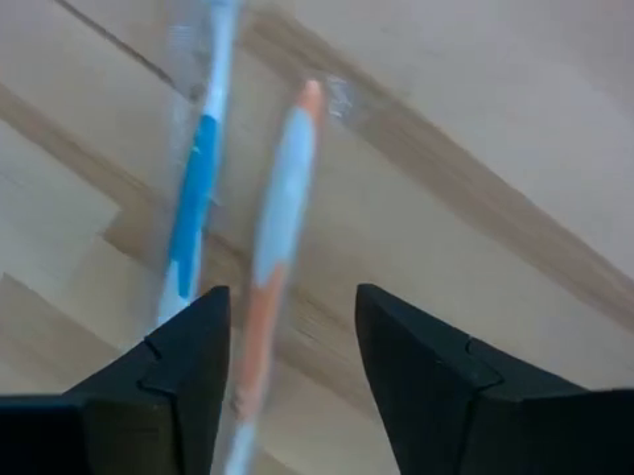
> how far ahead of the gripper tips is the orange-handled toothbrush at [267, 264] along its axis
43 mm
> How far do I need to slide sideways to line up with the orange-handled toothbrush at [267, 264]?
left 9 mm
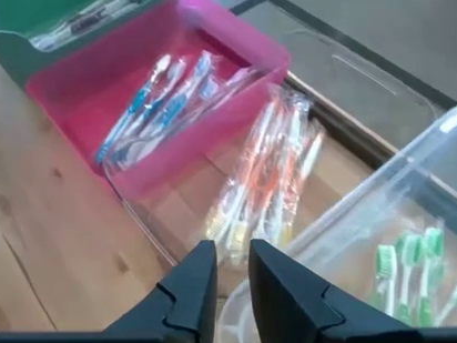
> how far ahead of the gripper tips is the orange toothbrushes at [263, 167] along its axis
256 mm
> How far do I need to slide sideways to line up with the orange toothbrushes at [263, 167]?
right 46 mm
